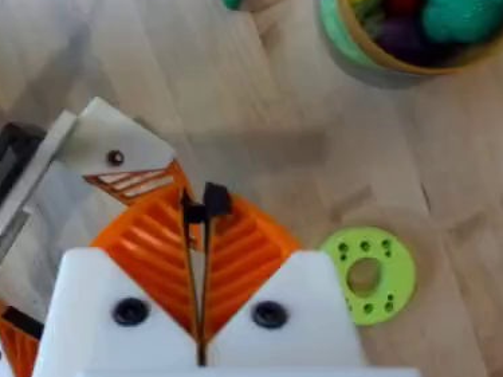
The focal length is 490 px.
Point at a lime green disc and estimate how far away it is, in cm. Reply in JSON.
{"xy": [361, 246], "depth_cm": 45.4}
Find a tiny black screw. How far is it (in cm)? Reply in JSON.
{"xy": [132, 310], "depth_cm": 13.2}
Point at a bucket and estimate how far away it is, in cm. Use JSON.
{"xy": [352, 42], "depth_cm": 37.3}
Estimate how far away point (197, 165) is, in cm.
45.1
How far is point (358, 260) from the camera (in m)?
0.45
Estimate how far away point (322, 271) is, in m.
0.15
